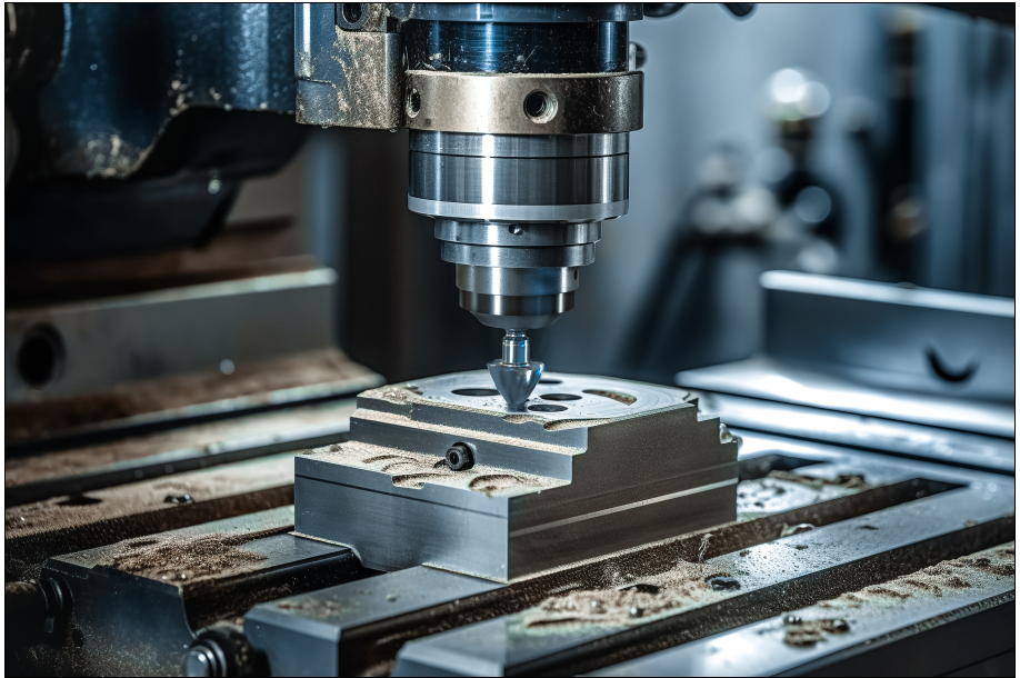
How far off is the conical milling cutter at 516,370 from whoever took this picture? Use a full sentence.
The conical milling cutter at 516,370 is at a depth of 81.4 cm.

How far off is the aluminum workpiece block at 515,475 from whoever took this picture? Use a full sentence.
The aluminum workpiece block at 515,475 is at a depth of 78.4 cm.

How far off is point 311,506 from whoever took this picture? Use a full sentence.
Point 311,506 is at a depth of 81.4 cm.

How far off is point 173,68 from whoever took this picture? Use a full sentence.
Point 173,68 is at a depth of 92.9 cm.

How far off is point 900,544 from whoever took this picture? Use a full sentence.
Point 900,544 is at a depth of 83.1 cm.

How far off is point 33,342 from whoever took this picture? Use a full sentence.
Point 33,342 is at a depth of 103.5 cm.

